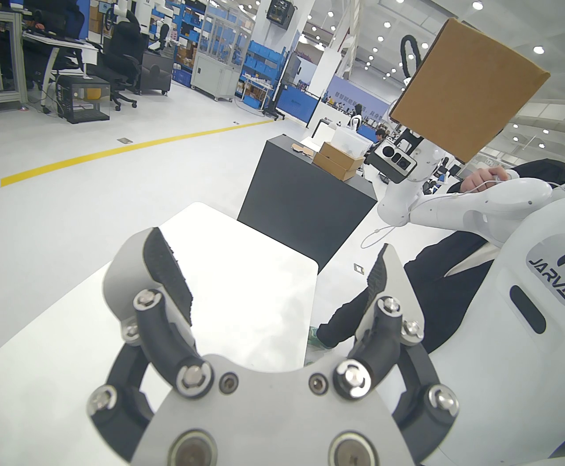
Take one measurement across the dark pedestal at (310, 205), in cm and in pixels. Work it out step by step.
Actual span ~ 70.9 cm
Edges: (255, 170), (351, 232)
Span in the image = sqrt((351 - 255)**2 + (232 - 170)**2) = 114 px
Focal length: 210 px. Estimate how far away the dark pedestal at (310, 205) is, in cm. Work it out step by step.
Distance from the camera = focal length * actual span / span in the image = 210 * 70.9 / 114 = 130.6 cm
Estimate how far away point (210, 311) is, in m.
0.57
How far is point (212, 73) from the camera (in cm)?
471.5
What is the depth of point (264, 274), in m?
0.74
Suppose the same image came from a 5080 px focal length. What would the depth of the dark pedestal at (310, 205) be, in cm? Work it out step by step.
Distance from the camera = focal length * actual span / span in the image = 5080 * 70.9 / 114 = 3159.4 cm
